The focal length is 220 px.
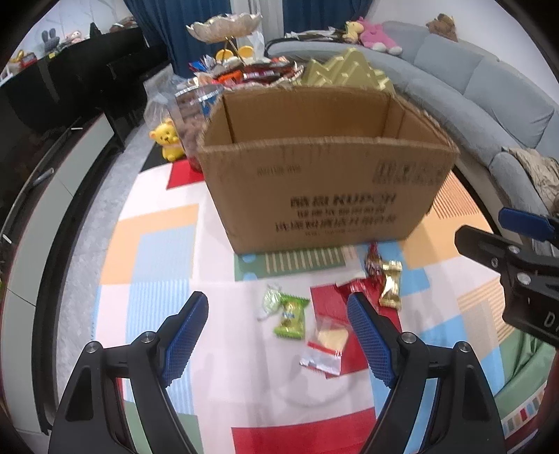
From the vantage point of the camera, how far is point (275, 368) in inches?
7.64

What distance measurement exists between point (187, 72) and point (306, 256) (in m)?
2.22

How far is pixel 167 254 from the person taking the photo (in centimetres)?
27.8

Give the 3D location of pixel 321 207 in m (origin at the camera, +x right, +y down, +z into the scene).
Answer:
(0.042, -0.027, 0.195)

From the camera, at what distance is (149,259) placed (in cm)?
27.5

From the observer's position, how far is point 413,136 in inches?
8.06

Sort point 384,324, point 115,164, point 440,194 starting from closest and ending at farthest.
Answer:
point 384,324 → point 440,194 → point 115,164

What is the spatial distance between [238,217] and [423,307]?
0.796ft

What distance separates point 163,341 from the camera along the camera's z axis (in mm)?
69

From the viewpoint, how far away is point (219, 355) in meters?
0.20

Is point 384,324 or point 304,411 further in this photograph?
point 304,411

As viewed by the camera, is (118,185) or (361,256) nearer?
(361,256)

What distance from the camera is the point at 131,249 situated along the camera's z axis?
0.938ft

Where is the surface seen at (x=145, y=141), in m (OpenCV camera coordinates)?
(-1.033, -0.749, 1.331)

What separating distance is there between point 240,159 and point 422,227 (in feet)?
0.93

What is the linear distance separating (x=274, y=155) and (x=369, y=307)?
0.12m

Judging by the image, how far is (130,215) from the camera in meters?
0.33

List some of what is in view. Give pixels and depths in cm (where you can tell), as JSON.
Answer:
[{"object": "gold wrapper", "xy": [390, 283], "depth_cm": 22.7}, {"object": "open cardboard box", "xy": [328, 195], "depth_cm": 18.1}, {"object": "yellow bear toy", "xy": [167, 143], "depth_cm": 36.9}, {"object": "yellow biscuit", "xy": [326, 345], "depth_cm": 19.5}, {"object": "black TV cabinet", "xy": [52, 115]}, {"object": "green packet", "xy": [291, 316], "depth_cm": 21.1}]
